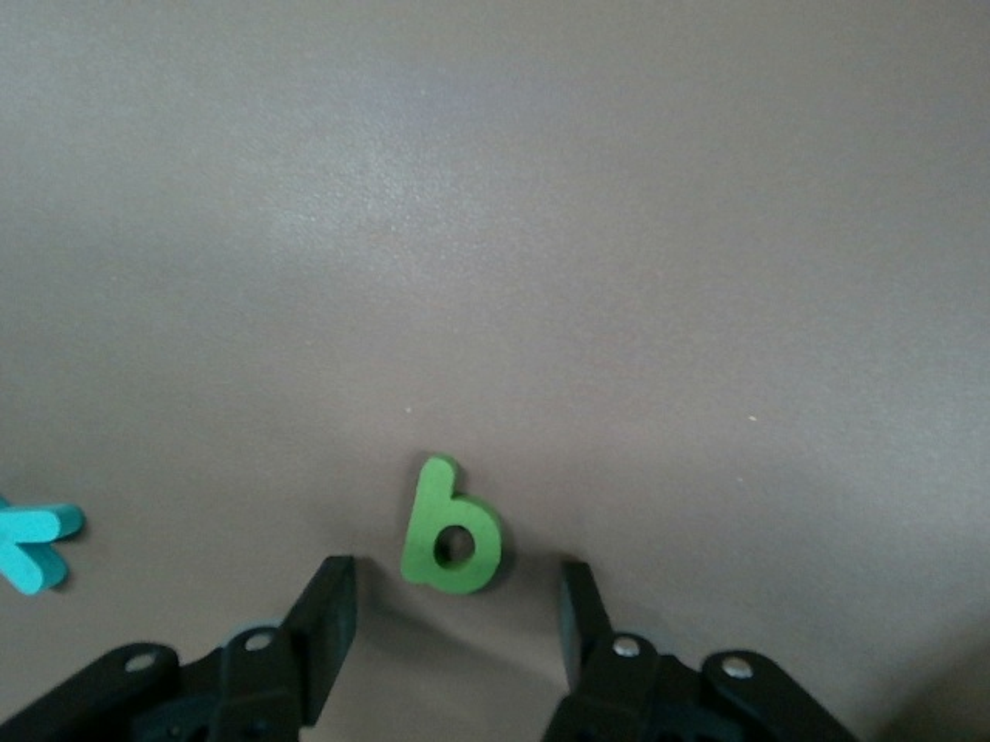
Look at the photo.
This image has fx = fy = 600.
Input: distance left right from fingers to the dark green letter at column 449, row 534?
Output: About 0.2 centimeters left, I think.
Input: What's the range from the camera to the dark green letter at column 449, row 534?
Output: Estimated at 15.8 centimeters.
